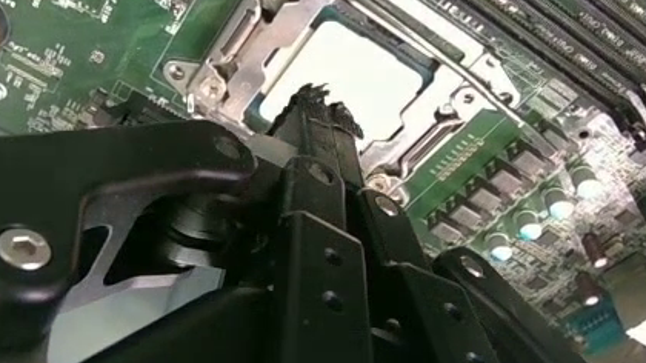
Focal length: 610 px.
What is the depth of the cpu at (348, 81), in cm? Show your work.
True size ≈ 4.2 cm
Opposite edges: (287, 67), (414, 97)
Size in the image = √((414 - 287)² + (97 - 67)²) = 130 px
Depth = focal length × true size / size in the image = 610 × 4.2 / 130 = 19.7 cm
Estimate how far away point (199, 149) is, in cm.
10.6
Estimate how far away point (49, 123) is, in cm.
22.8
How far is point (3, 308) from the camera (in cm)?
6.5
